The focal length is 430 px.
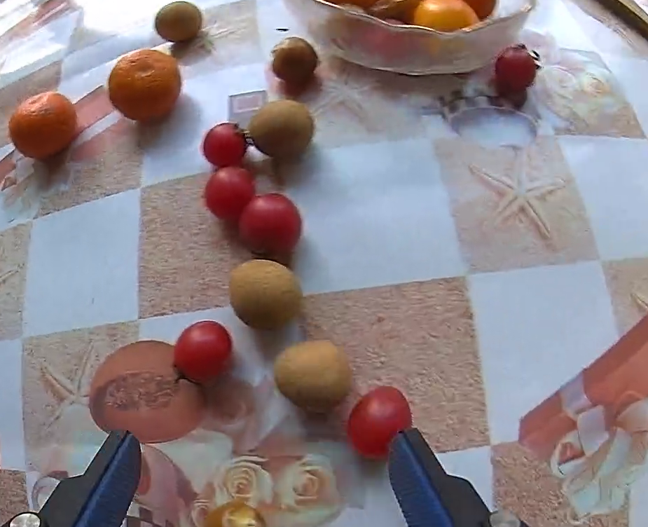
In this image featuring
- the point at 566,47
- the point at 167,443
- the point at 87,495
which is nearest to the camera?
the point at 87,495

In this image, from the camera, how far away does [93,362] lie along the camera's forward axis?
0.521 feet

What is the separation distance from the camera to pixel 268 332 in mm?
158

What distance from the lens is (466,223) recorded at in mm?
168

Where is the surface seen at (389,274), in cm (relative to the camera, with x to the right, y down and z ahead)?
(2.5, 0.4, 16.3)

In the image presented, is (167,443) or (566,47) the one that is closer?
(167,443)

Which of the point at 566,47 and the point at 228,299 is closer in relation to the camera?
the point at 228,299

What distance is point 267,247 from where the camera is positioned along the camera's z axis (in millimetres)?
156

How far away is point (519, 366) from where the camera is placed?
5.81 inches

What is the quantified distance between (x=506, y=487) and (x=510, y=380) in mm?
40

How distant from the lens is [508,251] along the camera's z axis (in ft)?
0.534

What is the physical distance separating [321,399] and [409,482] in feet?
0.151

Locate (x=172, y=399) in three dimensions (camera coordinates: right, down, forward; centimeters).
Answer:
(-5.8, 5.1, 15.2)

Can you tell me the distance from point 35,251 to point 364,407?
0.565 ft

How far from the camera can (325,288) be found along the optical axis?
6.41 inches

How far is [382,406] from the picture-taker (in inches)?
5.21

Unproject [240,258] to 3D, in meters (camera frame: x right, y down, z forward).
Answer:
(-0.033, -0.002, 0.169)

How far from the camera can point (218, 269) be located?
0.168 m

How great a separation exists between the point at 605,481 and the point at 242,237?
175mm

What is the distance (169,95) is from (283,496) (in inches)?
7.10

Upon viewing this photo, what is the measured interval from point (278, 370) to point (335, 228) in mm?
62

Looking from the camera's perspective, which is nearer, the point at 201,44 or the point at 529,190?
the point at 529,190

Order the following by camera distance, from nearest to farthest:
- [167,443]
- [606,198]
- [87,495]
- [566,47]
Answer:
[87,495] → [167,443] → [606,198] → [566,47]
